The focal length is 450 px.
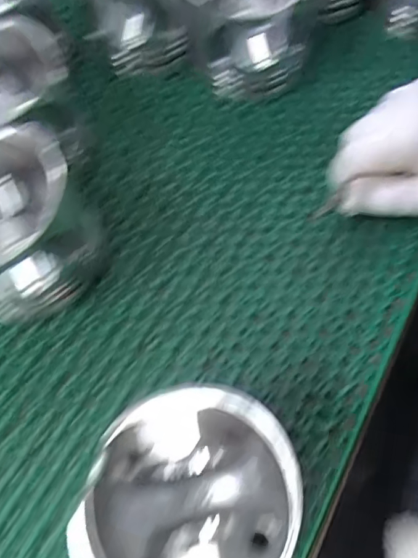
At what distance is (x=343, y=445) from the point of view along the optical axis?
254 millimetres

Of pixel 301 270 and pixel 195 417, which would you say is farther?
pixel 301 270

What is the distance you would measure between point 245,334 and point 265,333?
0.013 meters

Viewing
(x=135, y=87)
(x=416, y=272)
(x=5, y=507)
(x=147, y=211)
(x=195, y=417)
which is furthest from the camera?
(x=135, y=87)

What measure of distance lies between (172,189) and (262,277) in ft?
0.305

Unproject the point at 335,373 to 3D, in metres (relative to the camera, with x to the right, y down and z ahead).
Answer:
(0.077, 0.057, 0.268)

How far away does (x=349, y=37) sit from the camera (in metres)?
0.367

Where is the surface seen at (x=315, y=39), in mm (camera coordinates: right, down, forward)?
(84, -188, 353)

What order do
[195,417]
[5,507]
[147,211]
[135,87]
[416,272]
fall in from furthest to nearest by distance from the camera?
[135,87], [147,211], [416,272], [5,507], [195,417]

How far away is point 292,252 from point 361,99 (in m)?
0.147

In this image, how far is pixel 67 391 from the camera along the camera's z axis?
0.276 metres

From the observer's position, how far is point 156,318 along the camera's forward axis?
0.954 ft

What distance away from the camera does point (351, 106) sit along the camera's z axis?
350mm

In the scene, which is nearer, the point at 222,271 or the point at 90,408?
the point at 90,408

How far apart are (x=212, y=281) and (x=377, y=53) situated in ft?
0.782

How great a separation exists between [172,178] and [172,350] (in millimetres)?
127

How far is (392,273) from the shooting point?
0.290 meters

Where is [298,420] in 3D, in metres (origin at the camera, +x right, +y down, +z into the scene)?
(0.052, 0.083, 0.261)

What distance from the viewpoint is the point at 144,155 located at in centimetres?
34.3

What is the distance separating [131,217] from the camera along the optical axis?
1.057 feet

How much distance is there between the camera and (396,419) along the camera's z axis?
0.422 meters

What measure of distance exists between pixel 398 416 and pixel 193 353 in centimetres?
25.4
